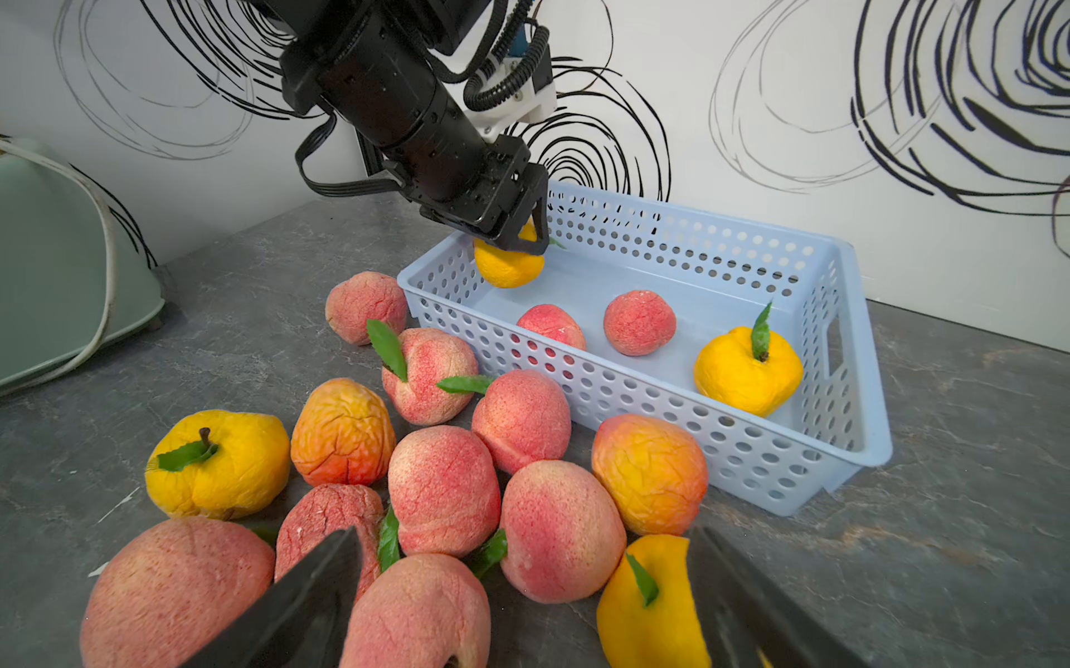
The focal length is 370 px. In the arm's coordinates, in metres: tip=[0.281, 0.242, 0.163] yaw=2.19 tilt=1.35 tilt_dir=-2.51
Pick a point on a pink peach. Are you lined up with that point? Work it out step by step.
Pink peach: pixel (369, 298)
Spot straight below the gripper: below the picture
Error right in the picture ≈ -0.147 m
Error up in the picture ≈ 0.241 m
Picture right, in the arm's axes = (cos(yaw), sin(yaw)) = (cos(2.19), sin(2.19)) = (-0.580, 0.814)
Picture up, in the arm's axes = (-sin(yaw), cos(yaw)) = (-0.814, -0.580)
Move = error right * picture right + error up * picture up = -0.147 * (-0.580, 0.814) + 0.241 * (-0.814, -0.580) = (-0.111, -0.259) m
New position = tip + move = (0.281, 0.242) + (-0.111, -0.259) = (0.170, -0.017) m
Distance to move = sqrt((-0.111)^2 + (-0.259)^2) = 0.282 m
Lined up (within 0.02 m)? 0.282 >= 0.02, so no
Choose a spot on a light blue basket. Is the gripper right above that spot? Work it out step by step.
Light blue basket: pixel (715, 263)
Spot straight below the gripper: below the picture
Error right in the picture ≈ 0.204 m
Error up in the picture ≈ 0.326 m
Picture right, in the arm's axes = (cos(yaw), sin(yaw)) = (cos(2.19), sin(2.19)) = (-0.580, 0.814)
Picture up, in the arm's axes = (-sin(yaw), cos(yaw)) = (-0.814, -0.580)
Move = error right * picture right + error up * picture up = 0.204 * (-0.580, 0.814) + 0.326 * (-0.814, -0.580) = (-0.384, -0.023) m
New position = tip + move = (0.281, 0.242) + (-0.384, -0.023) = (-0.103, 0.219) m
Distance to move = sqrt((-0.384)^2 + (-0.023)^2) = 0.385 m
Lined up (within 0.02 m)? 0.385 >= 0.02, so no
